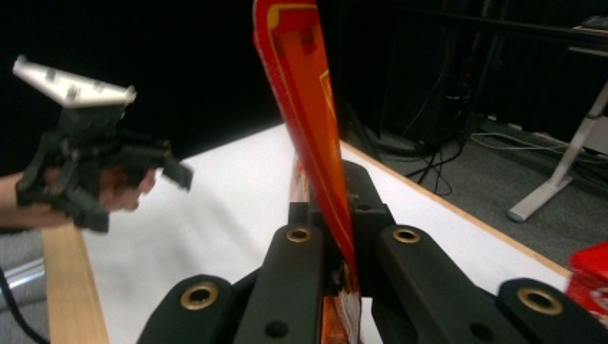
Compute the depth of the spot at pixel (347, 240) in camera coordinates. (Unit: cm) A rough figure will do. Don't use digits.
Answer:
Eight centimetres.
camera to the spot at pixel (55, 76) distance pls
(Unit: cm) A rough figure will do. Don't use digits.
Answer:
Twenty-seven centimetres.
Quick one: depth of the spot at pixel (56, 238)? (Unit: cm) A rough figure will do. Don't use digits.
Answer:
Fifty centimetres.
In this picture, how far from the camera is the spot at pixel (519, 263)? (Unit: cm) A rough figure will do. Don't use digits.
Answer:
Forty-three centimetres.
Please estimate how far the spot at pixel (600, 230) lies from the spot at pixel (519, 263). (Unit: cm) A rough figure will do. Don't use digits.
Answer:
One hundred twenty-eight centimetres.
